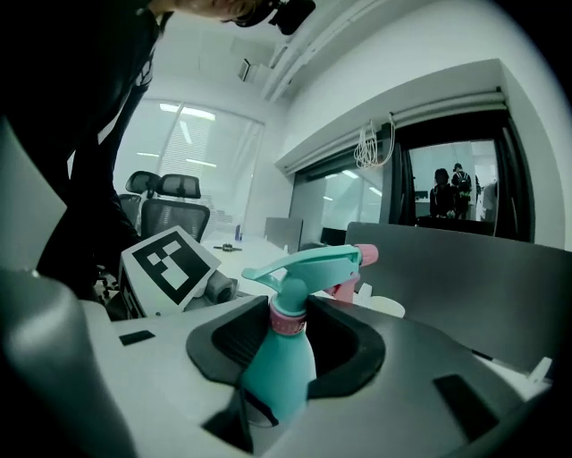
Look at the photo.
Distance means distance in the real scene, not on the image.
est. distance point (248,183) to point (329,170):
1.0 metres
point (248,183) distance from lens:
1.7 metres
Euclidean point (248,129)–point (290,286):
2.1 metres
deeper of point (404,282) and point (401,188):
Point (401,188)
